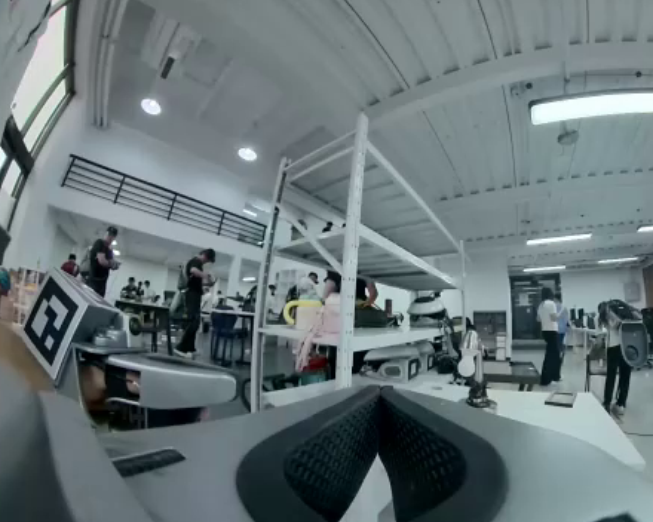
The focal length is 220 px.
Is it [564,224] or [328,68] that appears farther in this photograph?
[564,224]

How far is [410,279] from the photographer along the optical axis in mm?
1727

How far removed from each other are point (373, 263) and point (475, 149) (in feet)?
6.01

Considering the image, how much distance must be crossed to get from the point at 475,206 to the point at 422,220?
183.8cm

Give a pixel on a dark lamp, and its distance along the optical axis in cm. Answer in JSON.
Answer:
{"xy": [474, 386], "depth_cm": 58.2}

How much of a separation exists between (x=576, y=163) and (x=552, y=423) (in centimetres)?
294.9

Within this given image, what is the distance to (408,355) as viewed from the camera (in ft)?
4.49

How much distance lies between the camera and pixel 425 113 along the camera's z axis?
1.68 metres

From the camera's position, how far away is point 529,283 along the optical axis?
4.04m

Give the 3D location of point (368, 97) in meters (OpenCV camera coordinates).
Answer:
(0.296, -1.412, 1.662)

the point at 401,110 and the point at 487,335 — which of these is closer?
the point at 401,110

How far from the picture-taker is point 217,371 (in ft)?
0.54

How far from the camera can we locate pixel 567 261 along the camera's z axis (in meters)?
3.34

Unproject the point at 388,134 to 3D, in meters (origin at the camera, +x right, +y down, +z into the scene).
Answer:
(0.570, -1.298, 2.037)

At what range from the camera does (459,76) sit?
3.802 ft

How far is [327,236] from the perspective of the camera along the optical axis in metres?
0.93

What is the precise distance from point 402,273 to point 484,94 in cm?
166.0

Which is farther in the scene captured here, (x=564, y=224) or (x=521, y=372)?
(x=564, y=224)
